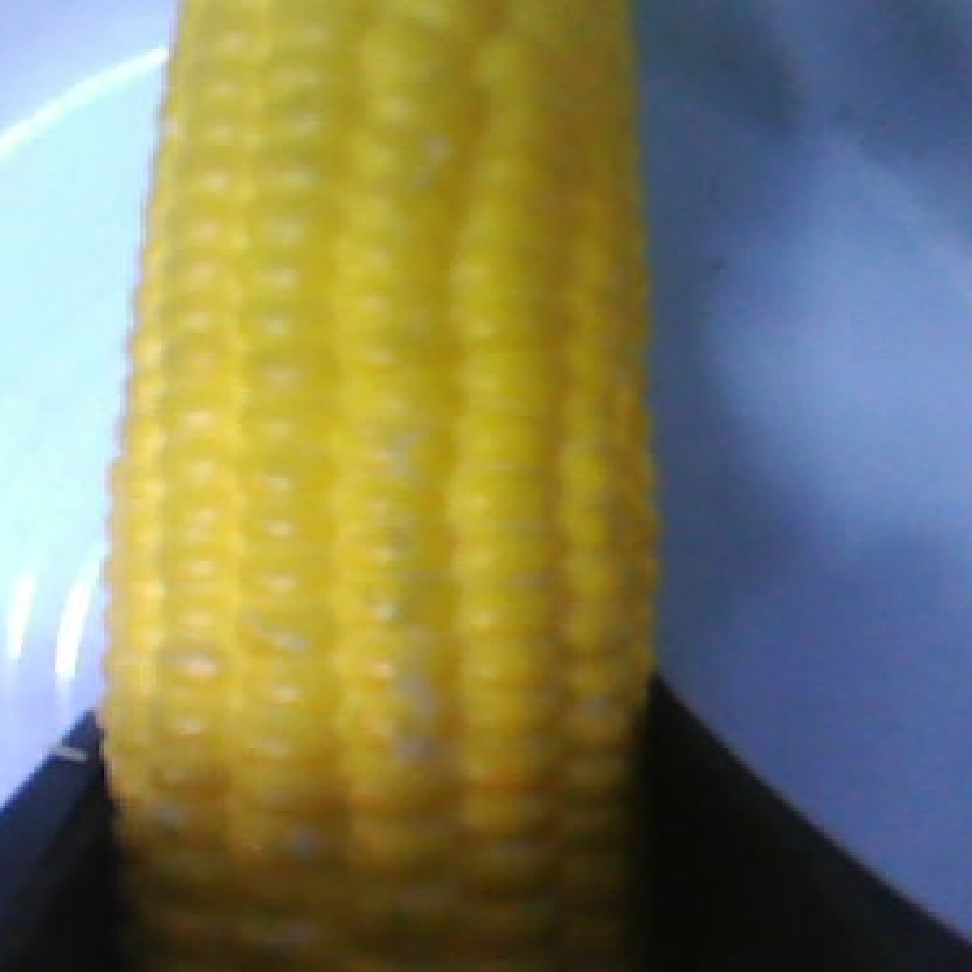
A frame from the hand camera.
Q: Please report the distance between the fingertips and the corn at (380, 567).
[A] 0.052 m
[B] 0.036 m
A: B
